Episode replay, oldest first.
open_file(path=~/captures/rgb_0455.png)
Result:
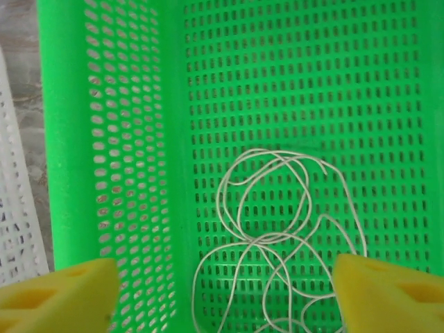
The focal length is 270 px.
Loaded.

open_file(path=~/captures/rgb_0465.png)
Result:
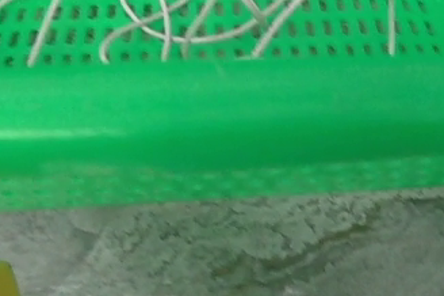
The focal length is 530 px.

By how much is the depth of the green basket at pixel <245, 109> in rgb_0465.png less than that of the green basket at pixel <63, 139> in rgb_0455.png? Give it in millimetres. 69
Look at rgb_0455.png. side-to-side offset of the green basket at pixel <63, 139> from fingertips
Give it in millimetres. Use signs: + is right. -80
